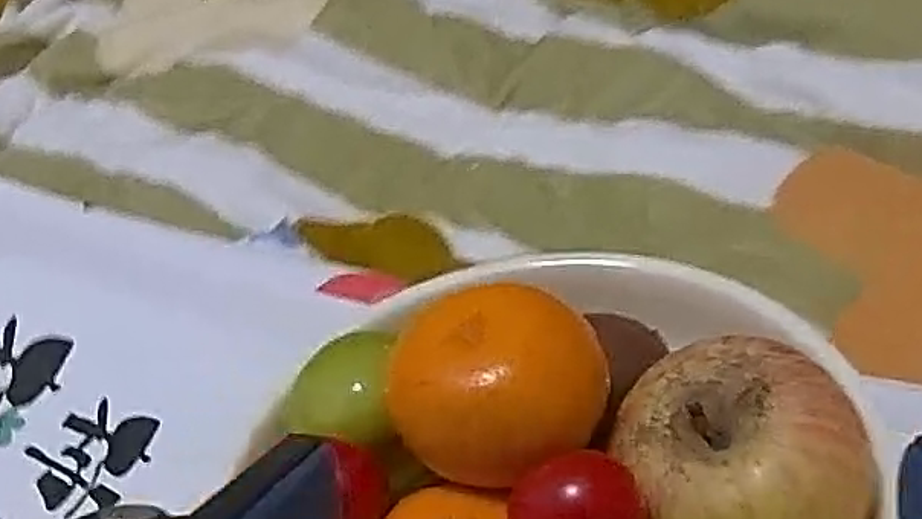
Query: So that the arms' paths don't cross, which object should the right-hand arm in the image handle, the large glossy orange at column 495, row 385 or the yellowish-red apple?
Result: the yellowish-red apple
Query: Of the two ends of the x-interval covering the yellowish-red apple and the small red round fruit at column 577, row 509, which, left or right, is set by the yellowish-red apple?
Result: right
